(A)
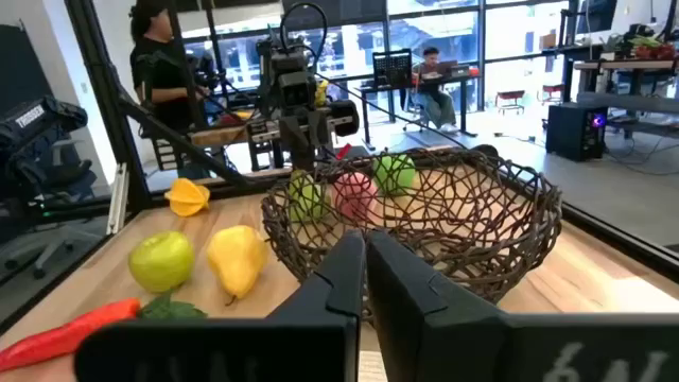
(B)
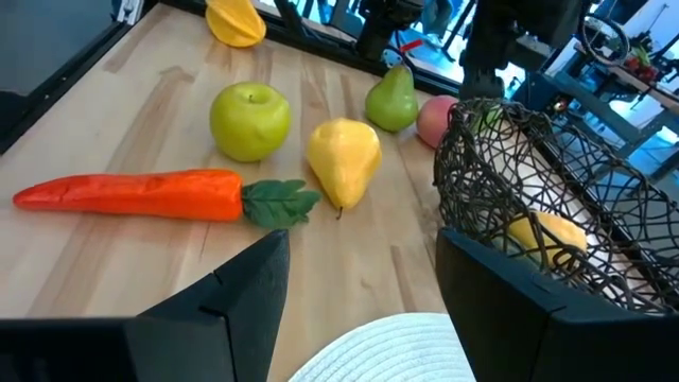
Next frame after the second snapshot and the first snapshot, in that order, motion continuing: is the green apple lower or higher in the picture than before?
lower
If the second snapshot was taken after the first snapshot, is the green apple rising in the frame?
yes
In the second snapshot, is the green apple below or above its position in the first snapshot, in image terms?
above
